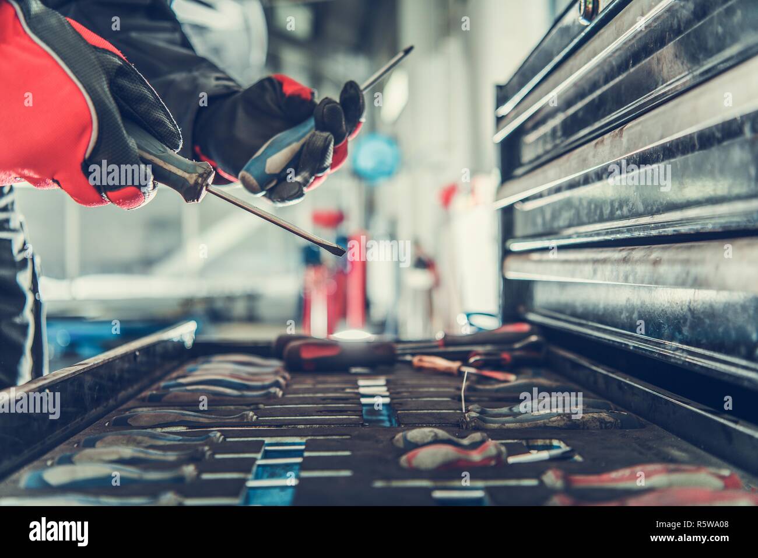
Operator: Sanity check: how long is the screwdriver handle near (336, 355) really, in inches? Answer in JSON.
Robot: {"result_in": 4.6}
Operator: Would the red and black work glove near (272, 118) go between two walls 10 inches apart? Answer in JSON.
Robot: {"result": true}
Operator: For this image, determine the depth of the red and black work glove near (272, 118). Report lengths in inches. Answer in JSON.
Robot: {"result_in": 32.8}
